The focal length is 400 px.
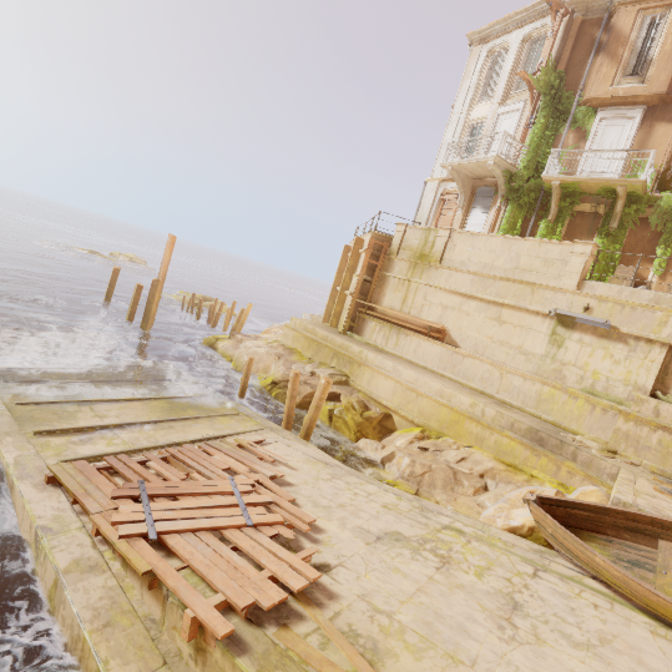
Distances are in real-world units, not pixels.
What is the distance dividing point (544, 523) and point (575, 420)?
6018 mm

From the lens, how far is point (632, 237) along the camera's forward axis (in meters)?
16.8

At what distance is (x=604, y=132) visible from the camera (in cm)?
1758

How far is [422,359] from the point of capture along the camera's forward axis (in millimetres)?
16338

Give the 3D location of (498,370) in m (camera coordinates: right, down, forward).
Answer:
(5.56, 1.19, 14.08)

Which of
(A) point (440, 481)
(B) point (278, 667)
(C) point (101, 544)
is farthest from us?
(A) point (440, 481)

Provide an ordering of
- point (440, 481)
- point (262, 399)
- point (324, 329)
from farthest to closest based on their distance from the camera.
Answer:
point (324, 329) → point (262, 399) → point (440, 481)

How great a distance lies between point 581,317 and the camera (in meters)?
12.3

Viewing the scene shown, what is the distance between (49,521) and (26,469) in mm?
1849

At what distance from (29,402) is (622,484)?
45.2 ft

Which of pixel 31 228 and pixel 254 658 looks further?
pixel 31 228

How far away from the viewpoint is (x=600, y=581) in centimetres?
693

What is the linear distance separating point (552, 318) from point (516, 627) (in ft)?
32.9

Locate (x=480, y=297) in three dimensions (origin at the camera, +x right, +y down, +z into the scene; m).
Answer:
(5.31, -1.45, 14.97)

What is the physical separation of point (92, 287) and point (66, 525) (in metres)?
31.3

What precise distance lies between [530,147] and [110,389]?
67.5 ft

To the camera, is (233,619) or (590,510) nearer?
(233,619)

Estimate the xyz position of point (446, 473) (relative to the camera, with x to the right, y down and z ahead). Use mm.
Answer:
(2983, 3705, 11080)

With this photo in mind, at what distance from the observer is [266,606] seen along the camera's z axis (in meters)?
4.77

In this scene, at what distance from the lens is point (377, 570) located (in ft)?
20.6

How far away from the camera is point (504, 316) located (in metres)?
14.4

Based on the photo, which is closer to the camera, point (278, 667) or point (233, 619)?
point (278, 667)

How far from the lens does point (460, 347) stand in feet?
50.4
